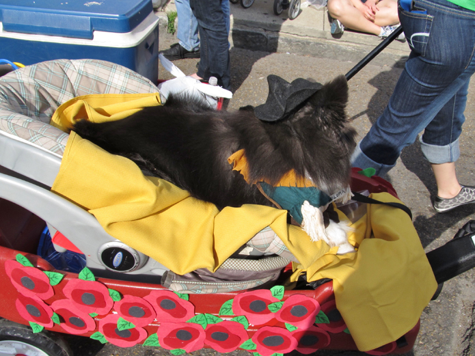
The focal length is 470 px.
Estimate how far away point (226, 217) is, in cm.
101.4
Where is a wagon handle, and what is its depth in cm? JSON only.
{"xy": [374, 52], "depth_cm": 148.7}
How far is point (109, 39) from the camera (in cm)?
137.9
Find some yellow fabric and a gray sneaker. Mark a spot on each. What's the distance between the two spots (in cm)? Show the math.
Yellow fabric: pixel (216, 236), depth ≈ 100.7 cm
Gray sneaker: pixel (465, 197), depth ≈ 174.3 cm
Difference across the image ≈ 84.3 cm
Depth difference = 174.3 - 100.7 = 73.6 cm
Total distance = √(difference across the image² + depth difference²) = √(84.3² + 73.6²) = 111.9 cm
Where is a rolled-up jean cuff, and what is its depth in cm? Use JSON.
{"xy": [368, 162], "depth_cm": 152.8}
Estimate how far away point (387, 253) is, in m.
1.052
